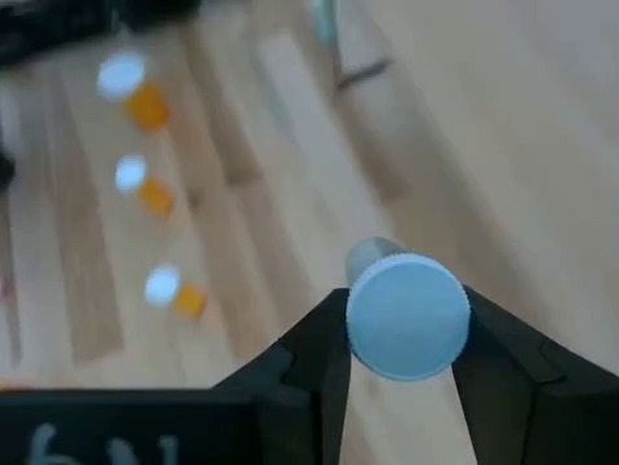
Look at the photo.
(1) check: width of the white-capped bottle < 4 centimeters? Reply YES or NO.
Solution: YES
